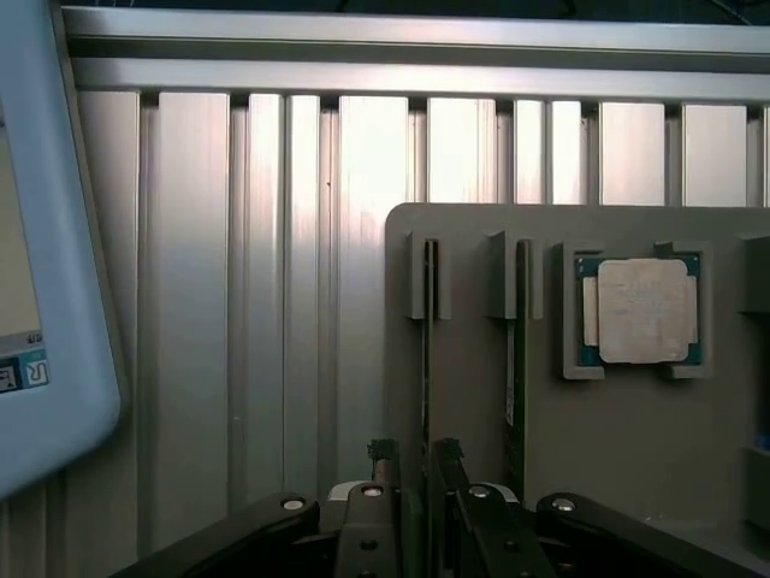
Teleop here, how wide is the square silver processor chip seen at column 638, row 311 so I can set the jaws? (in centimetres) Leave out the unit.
3.9

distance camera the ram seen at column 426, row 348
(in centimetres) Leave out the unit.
18.7

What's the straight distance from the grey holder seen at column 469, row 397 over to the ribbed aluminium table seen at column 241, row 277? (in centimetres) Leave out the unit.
11.3

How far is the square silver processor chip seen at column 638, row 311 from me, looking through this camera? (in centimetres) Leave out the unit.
19.4

